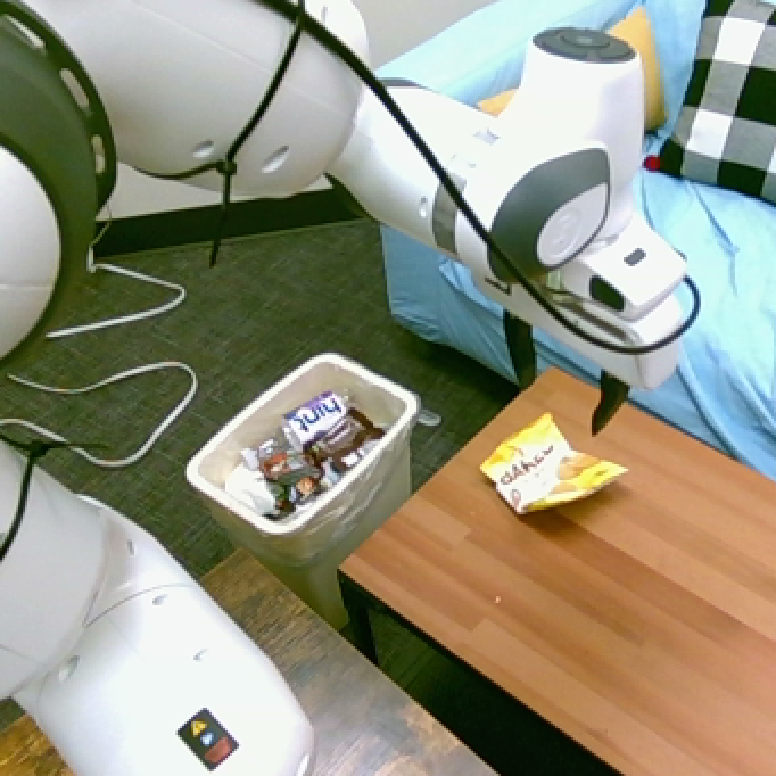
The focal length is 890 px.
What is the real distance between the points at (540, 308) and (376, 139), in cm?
22.5
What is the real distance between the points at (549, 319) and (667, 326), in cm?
11.1
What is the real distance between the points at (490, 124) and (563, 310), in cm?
19.9
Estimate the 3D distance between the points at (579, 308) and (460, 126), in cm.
20.0
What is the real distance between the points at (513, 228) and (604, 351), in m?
0.20
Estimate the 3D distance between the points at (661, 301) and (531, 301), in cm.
12.3
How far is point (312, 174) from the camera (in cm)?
39.0
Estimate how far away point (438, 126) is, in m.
0.57
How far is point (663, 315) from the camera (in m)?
0.67
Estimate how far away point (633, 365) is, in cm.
70.2
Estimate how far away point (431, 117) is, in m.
0.58
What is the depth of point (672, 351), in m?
0.70
